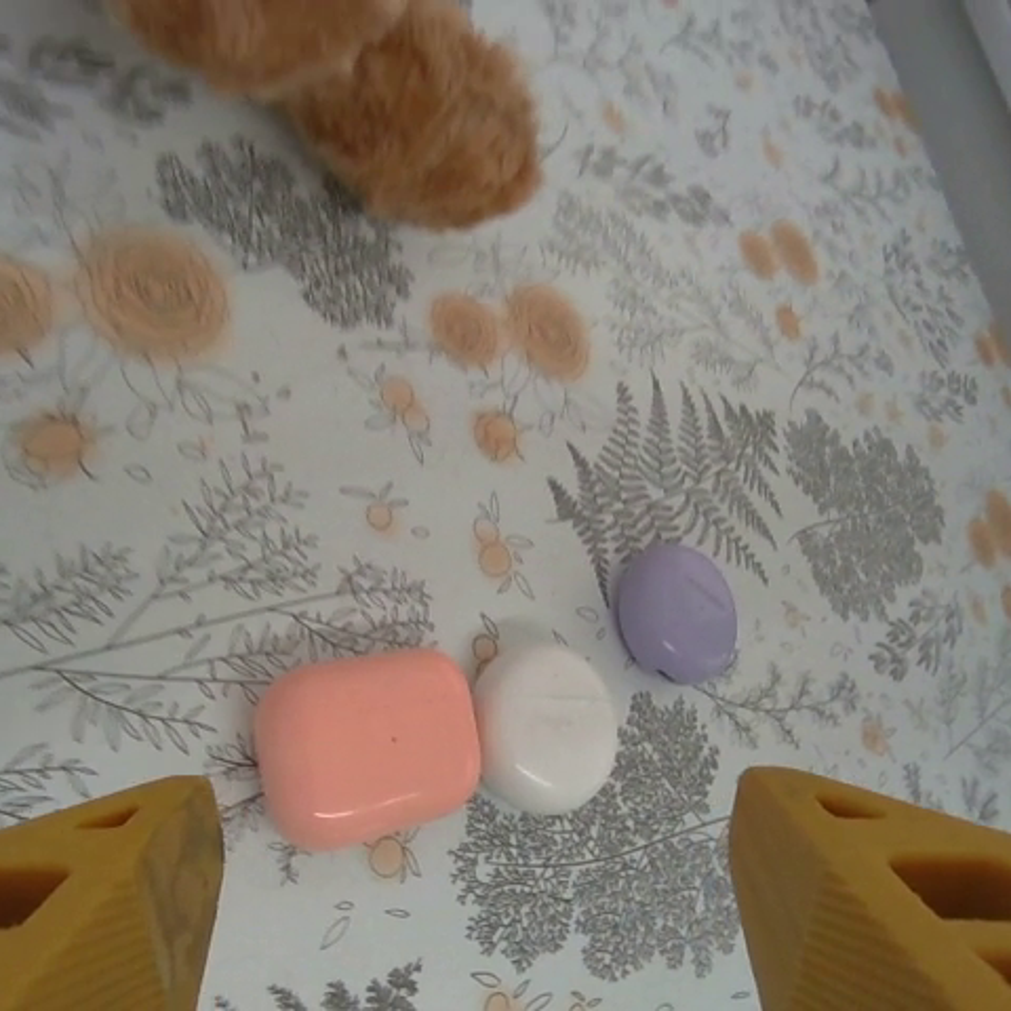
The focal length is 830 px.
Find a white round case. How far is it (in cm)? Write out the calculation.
Position in the image: (548, 729)
Endpoints: (546, 645), (546, 814)
Apparent size = 814 - 645 = 169 px
True size ~ 4.7 cm
Distance from the camera = focal length * true size / apparent size = 830 * 4.7 / 169 = 23.1 cm
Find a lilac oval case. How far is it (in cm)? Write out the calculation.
Position in the image: (679, 611)
Endpoints: (648, 546), (702, 681)
Apparent size = sqrt((702 - 648)**2 + (681 - 546)**2) = 145 px
True size ~ 4.9 cm
Distance from the camera = focal length * true size / apparent size = 830 * 4.9 / 145 = 28.0 cm
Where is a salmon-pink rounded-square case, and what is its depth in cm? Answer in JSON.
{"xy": [365, 750], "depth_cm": 20.1}
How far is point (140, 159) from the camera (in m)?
0.237
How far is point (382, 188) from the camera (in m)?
0.245
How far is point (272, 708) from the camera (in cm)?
19.8
